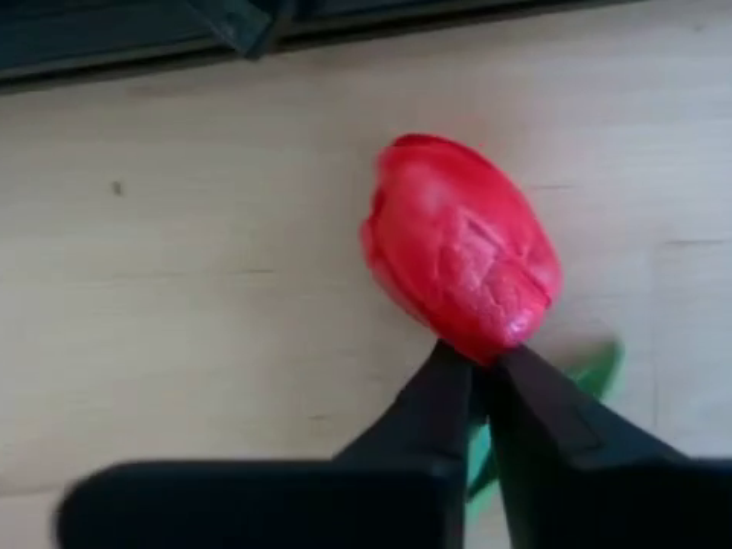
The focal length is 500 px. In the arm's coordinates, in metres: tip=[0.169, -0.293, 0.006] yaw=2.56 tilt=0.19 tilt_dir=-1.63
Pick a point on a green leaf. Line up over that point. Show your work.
Green leaf: at (598, 374)
Spot straight below the gripper: (476, 332)
Error right in the image ≈ 0.031 m
Error up in the image ≈ -0.011 m
Image right, in the arm's axes = (cos(yaw), sin(yaw)) = (cos(2.56), sin(2.56)) = (-0.836, 0.549)
Image up, in the arm's axes = (-sin(yaw), cos(yaw)) = (-0.549, -0.836)
Move = error right × image right + error up × image up = 0.031 × (-0.836, 0.549) + (-0.011) × (-0.549, -0.836) = (-0.020, 0.026) m
Target = tip + move = (0.169, -0.293) + (-0.020, 0.026) = (0.149, -0.267) m
Distance to move = √((-0.020)² + 0.026²) = 0.033 m
Lined up to begin with (within 0.02 m)? 0.033 ≥ 0.02, so no
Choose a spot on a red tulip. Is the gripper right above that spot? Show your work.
Red tulip: at (461, 267)
Spot straight below the gripper: (476, 332)
Error right in the image ≈ -0.003 m
Error up in the image ≈ 0.022 m
Image right, in the arm's axes = (cos(yaw), sin(yaw)) = (cos(2.56), sin(2.56)) = (-0.836, 0.549)
Image up, in the arm's axes = (-sin(yaw), cos(yaw)) = (-0.549, -0.836)
Move = error right × image right + error up × image up = -0.003 × (-0.836, 0.549) + 0.022 × (-0.549, -0.836) = (-0.010, -0.020) m
Target = tip + move = (0.169, -0.293) + (-0.010, -0.020) = (0.159, -0.313) m
Distance to move = √((-0.010)² + (-0.020)²) = 0.022 m
Lined up (within 0.02 m)? 0.022 ≥ 0.02, so no
